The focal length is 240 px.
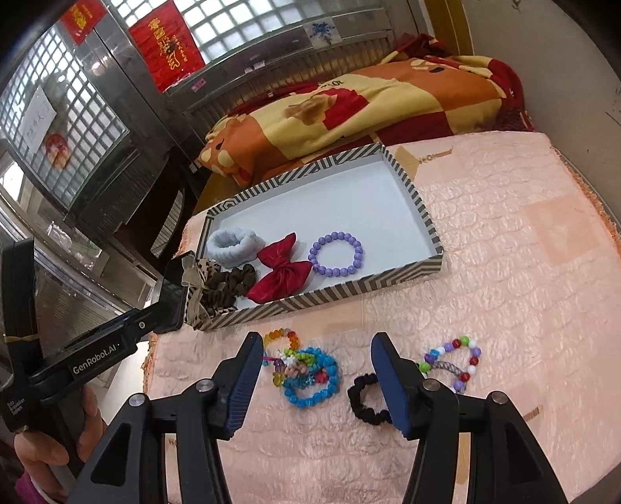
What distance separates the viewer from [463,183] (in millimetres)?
295

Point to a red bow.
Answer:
(281,270)

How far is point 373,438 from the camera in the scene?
0.533ft

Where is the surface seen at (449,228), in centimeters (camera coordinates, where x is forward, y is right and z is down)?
(26.4, 17.1, -3.3)

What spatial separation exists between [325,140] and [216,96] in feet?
1.397

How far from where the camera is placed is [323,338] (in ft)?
0.792

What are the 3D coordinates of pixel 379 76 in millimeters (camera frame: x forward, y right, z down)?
(383, 135, -361)

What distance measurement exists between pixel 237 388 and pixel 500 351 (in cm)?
22.9

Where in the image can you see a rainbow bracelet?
(279, 339)

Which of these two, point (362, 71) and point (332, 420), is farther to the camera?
point (362, 71)

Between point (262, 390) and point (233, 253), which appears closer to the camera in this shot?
point (262, 390)

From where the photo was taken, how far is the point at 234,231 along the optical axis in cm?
33.3

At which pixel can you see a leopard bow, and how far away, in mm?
(197, 294), 285 mm

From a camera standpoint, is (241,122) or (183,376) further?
(241,122)

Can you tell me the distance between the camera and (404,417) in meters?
0.060

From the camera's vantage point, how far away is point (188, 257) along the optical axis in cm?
32.9

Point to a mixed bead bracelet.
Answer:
(454, 361)

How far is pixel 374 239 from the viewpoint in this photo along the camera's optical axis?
290 millimetres

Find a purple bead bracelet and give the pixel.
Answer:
[336, 252]

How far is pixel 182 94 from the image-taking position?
0.517m

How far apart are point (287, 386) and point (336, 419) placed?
2.41 inches

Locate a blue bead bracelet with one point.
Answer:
[311, 377]

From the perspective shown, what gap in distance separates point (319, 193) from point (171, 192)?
471 mm
